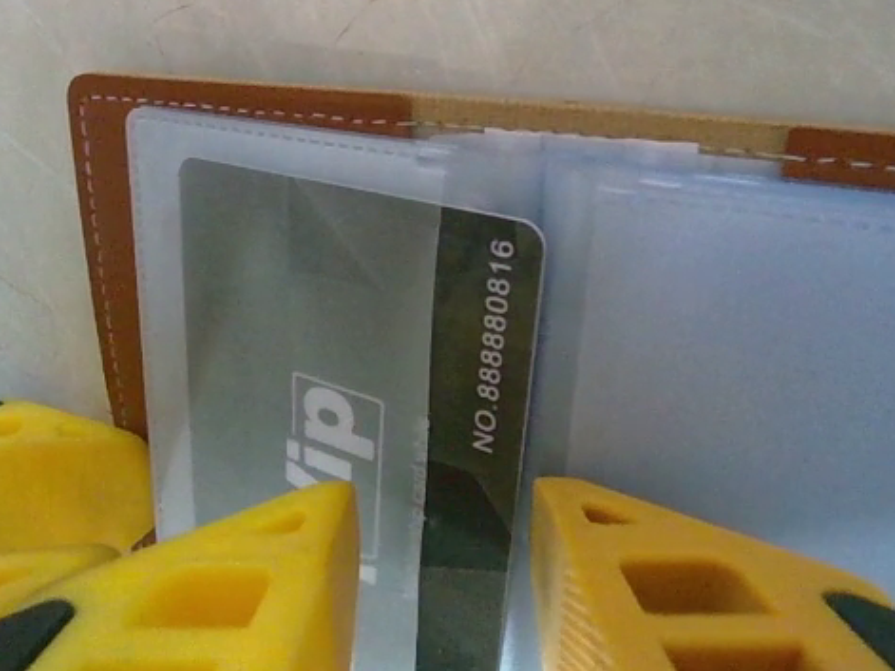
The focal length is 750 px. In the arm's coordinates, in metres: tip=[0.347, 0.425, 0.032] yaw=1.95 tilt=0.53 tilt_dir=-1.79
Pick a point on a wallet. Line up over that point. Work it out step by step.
Wallet: pixel (762, 327)
Going straight down, the gripper lands at: (459, 502)
Gap right in the picture ≈ 0.035 m
Gap up in the picture ≈ 0.027 m
Picture right, in the arm's axes = (cos(yaw), sin(yaw)) = (cos(1.95), sin(1.95)) = (-0.370, 0.929)
Picture up, in the arm's axes = (-sin(yaw), cos(yaw)) = (-0.929, -0.370)
Move = gap right × picture right + gap up × picture up = 0.035 × (-0.370, 0.929) + 0.027 × (-0.929, -0.370) = (-0.038, 0.023) m
Target = tip + move = (0.347, 0.425) + (-0.038, 0.023) = (0.309, 0.448) m
Length of the move = √((-0.038)² + 0.023²) = 0.044 m
Lined up to begin with (within 0.02 m)? 0.044 ≥ 0.02, so no
